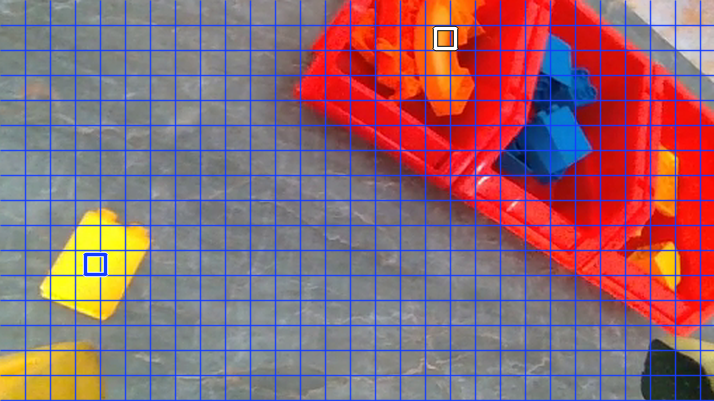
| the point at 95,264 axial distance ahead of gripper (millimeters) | 132 |
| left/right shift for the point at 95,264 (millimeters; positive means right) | -123 |
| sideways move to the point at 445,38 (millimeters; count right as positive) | 49 |
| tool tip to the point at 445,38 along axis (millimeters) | 294 |
